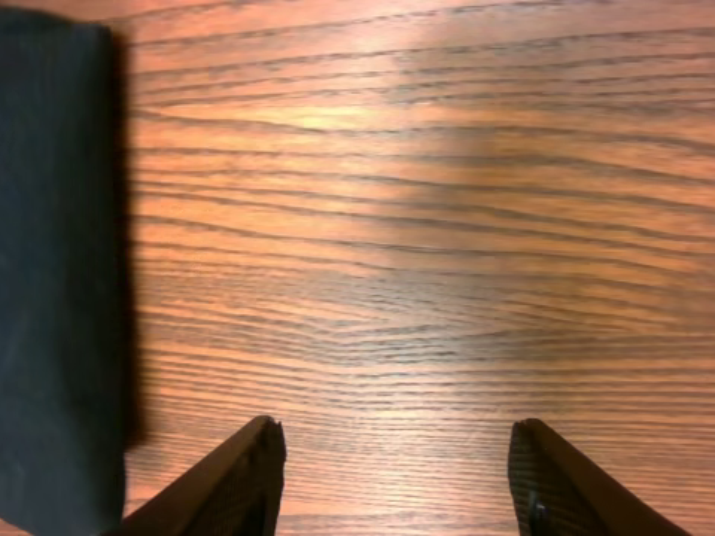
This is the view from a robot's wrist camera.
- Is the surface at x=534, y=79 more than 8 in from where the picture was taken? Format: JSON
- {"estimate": false}
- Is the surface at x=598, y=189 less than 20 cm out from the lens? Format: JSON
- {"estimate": true}
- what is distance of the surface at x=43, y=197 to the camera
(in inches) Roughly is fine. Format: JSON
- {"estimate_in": 7}
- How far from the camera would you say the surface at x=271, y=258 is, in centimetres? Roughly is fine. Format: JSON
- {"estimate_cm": 17}
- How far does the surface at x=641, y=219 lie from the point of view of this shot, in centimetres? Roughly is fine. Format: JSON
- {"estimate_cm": 14}
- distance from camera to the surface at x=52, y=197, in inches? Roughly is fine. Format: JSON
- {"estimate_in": 7}
